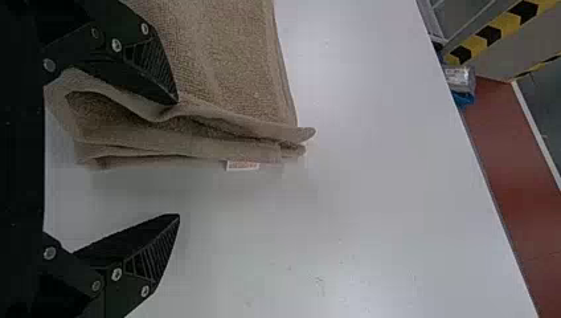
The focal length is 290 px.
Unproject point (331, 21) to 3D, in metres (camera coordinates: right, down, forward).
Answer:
(0.055, -0.160, 0.336)

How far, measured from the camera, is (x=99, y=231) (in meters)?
0.17

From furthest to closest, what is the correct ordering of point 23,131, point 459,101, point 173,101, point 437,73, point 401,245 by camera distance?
point 459,101
point 437,73
point 401,245
point 173,101
point 23,131

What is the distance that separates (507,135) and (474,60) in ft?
2.04

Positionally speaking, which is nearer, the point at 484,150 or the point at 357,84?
the point at 357,84

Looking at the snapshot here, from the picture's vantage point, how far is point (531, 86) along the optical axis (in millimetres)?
2603

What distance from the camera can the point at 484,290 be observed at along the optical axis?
28.7 cm

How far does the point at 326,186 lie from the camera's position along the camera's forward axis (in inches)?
9.88

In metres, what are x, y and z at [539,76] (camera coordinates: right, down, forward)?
(2.472, -0.792, 2.769)

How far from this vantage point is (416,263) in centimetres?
26.2

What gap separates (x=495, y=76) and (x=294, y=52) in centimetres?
261.1

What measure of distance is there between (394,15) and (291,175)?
0.31 meters

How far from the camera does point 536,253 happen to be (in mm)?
1726

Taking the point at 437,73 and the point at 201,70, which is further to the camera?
the point at 437,73

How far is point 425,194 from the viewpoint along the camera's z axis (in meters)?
0.30

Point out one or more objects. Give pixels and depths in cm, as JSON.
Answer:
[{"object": "towel", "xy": [218, 60], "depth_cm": 23.7}]

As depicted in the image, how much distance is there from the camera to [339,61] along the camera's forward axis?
1.040 feet

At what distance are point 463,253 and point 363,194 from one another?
5.18 inches
